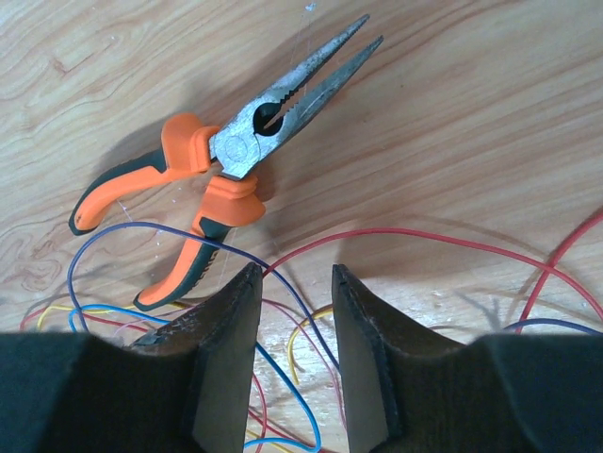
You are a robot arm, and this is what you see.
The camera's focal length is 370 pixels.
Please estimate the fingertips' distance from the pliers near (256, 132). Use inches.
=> about 2.2 inches
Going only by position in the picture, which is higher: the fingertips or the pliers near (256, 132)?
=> the pliers near (256, 132)
